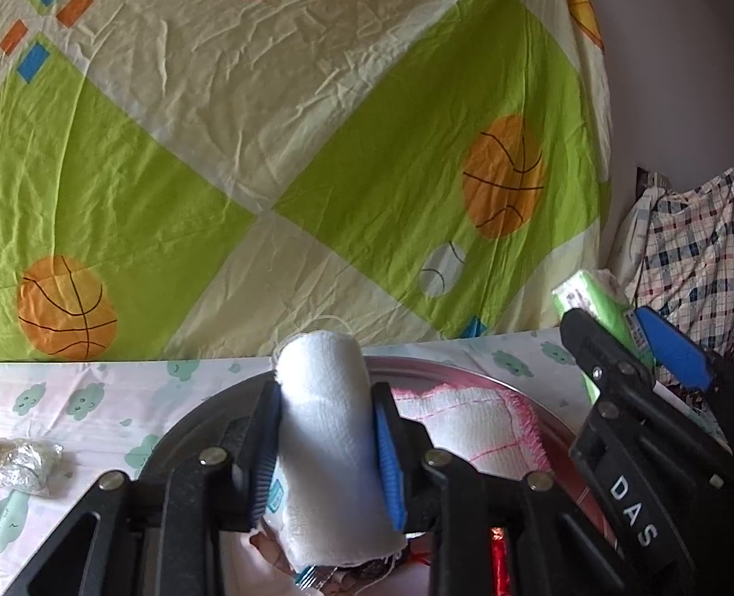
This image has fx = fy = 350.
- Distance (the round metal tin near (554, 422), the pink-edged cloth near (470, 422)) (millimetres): 85
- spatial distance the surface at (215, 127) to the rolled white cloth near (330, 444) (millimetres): 296
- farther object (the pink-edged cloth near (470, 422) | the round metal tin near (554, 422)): round metal tin
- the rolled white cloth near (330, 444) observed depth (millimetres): 93
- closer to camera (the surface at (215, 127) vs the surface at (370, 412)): surface at (370, 412)
